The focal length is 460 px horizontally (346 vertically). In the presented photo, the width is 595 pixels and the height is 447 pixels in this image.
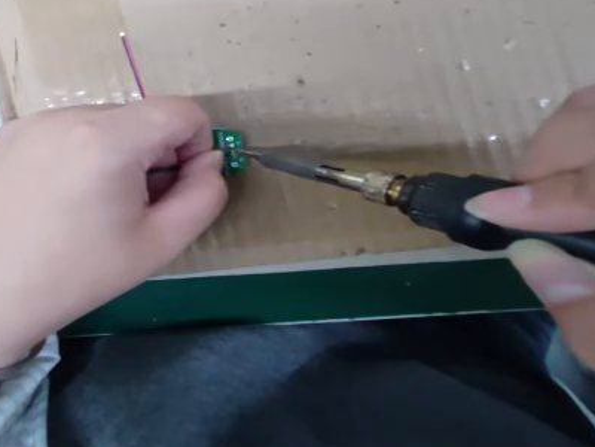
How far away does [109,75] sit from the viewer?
7.04 inches

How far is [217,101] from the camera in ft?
0.637

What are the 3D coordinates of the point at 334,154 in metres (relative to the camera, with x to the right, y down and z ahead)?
(0.016, -0.038, 0.212)

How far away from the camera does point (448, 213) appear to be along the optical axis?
14.1cm

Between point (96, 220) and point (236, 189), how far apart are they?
0.090 meters

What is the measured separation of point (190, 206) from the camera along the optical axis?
0.506 ft

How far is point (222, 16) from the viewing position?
0.179m

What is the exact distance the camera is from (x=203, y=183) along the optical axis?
16.2 cm

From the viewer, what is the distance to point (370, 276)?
25.2 centimetres

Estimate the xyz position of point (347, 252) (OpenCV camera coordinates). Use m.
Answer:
(0.019, 0.015, 0.228)

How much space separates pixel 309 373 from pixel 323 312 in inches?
1.29

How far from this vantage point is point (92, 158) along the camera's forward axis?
0.388ft

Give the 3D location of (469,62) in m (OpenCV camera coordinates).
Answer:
(0.071, -0.088, 0.210)

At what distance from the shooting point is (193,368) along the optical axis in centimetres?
20.0
